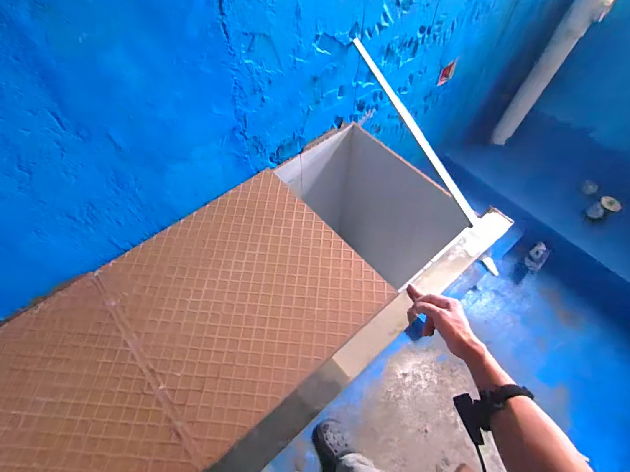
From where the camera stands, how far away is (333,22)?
0.720 metres

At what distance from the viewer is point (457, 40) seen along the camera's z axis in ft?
3.696

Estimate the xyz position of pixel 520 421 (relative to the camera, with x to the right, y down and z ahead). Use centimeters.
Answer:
(28.5, 25.7, 40.4)

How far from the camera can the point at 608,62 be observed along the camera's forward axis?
1.576 m

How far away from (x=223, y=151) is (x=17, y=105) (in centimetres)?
35.5

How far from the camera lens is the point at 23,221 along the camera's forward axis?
0.572 m

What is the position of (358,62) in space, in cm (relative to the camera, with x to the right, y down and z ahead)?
(12.0, -47.4, 85.2)

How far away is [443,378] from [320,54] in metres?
1.407

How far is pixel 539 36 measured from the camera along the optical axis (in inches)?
58.05

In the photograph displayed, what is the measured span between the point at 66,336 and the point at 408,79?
3.991 feet

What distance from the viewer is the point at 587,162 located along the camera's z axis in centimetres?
174.9

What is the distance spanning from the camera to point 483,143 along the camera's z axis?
1920 mm

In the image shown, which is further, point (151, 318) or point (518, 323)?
point (518, 323)

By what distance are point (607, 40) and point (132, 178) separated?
2208mm

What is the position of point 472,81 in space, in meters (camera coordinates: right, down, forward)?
(0.754, -0.737, 1.471)

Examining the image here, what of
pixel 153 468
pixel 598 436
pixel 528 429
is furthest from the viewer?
pixel 598 436

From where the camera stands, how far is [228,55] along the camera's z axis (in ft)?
2.016

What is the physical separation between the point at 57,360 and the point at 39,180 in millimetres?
359

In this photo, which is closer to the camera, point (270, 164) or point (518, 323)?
point (270, 164)

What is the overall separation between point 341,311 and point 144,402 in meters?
0.417

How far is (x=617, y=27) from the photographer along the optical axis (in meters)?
1.492

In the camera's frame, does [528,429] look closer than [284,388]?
Yes

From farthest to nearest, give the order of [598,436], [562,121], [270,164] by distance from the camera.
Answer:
[562,121], [598,436], [270,164]
